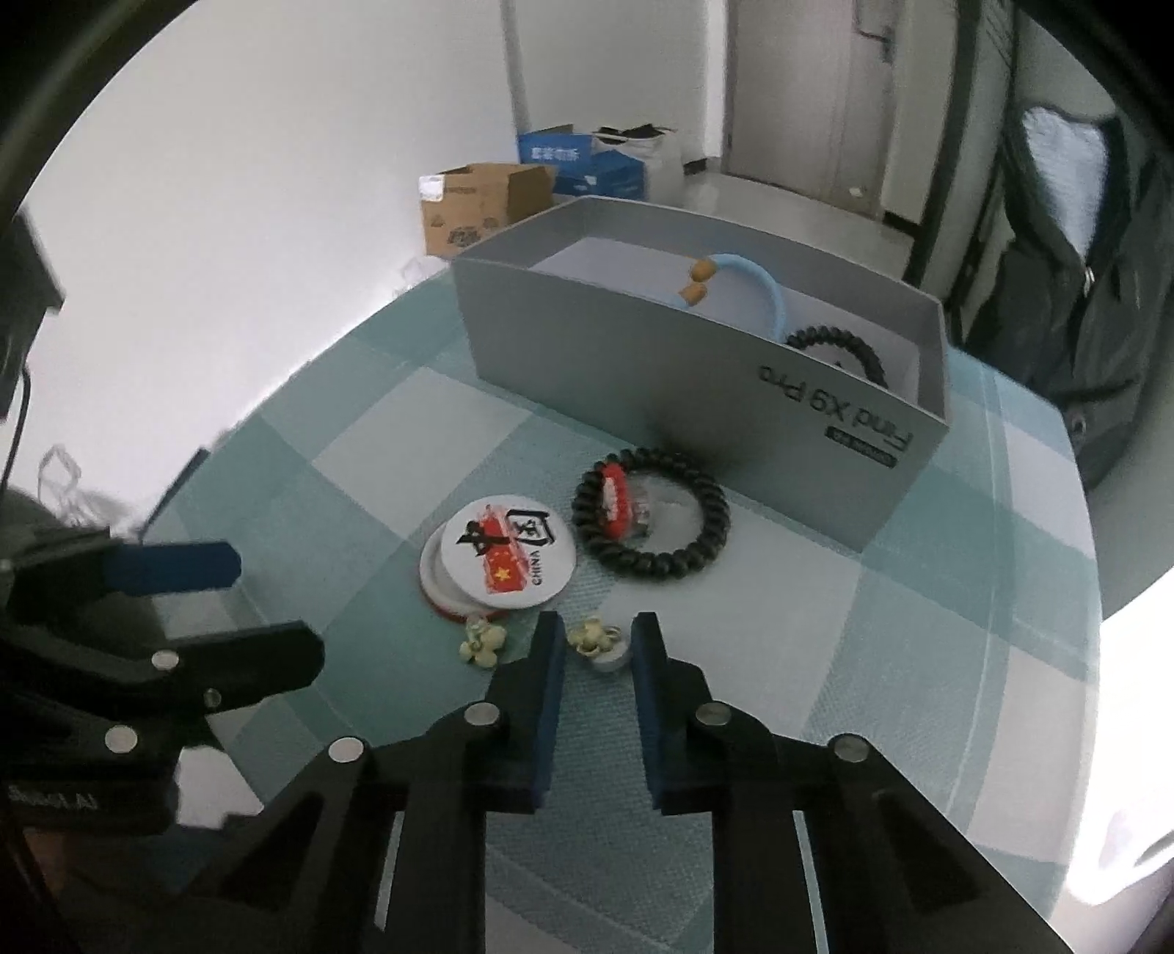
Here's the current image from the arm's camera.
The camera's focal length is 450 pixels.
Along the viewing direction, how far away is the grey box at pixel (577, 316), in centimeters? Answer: 13.9 centimeters
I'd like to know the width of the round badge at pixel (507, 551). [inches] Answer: 1.6 inches
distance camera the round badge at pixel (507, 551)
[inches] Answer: 5.3 inches
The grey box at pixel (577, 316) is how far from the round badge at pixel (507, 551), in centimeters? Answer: 7.8 centimeters
